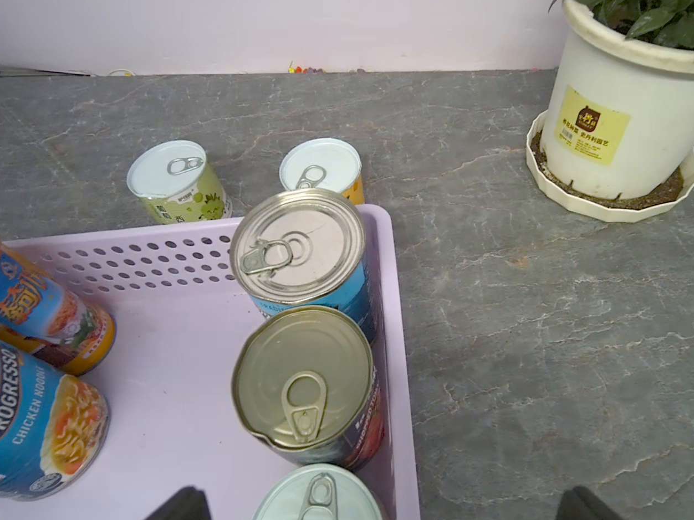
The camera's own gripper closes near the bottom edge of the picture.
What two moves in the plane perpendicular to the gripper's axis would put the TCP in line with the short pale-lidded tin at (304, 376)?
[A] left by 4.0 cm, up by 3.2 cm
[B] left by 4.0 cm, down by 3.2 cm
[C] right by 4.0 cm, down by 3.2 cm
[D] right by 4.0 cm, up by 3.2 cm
B
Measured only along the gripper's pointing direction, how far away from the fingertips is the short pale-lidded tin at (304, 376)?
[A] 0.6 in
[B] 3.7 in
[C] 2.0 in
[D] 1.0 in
B
